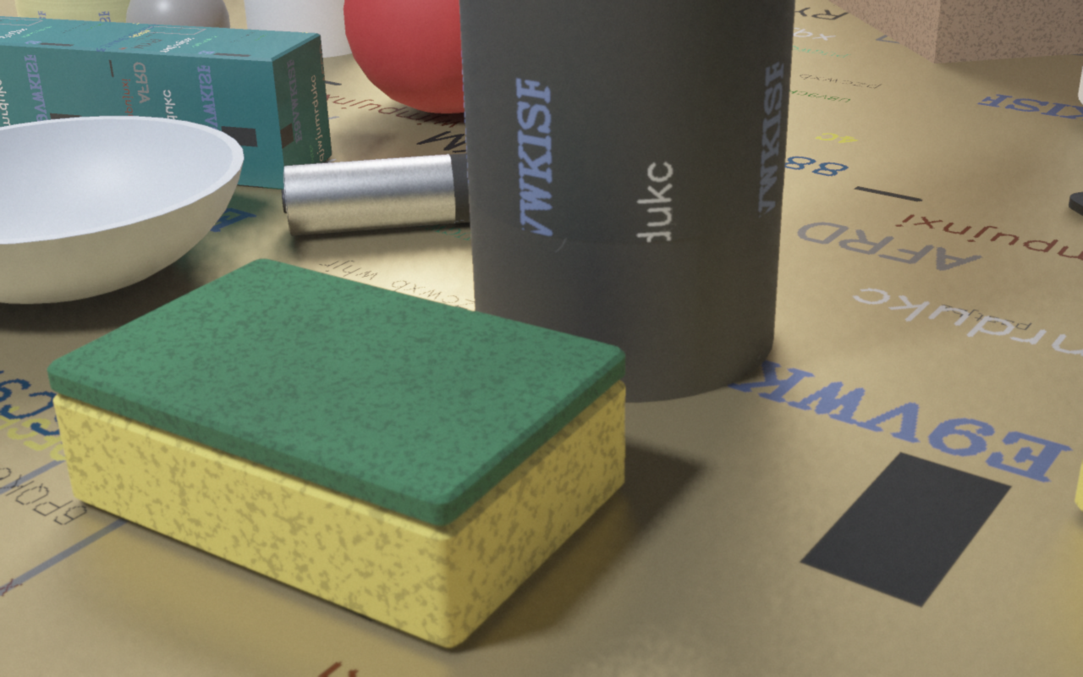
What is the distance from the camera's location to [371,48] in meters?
0.484

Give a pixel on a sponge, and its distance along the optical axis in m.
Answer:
[349,439], 0.232 m

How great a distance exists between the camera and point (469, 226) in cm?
40.9

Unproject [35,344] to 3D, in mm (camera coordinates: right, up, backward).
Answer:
(-130, -1, -342)

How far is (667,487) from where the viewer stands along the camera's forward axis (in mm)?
275

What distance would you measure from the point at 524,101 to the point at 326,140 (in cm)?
19.5

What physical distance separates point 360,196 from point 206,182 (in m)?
0.047

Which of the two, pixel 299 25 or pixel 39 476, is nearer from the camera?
pixel 39 476

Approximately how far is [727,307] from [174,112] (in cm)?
22.3

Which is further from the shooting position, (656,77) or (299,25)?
(299,25)

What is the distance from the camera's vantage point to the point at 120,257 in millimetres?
342

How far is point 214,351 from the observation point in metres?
0.264

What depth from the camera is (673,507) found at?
0.268 metres

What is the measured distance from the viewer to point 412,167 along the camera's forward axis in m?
0.398

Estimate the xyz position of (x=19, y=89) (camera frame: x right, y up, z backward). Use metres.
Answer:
(-0.178, 0.085, -0.454)

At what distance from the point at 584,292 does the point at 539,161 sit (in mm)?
31

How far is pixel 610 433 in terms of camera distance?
262 millimetres
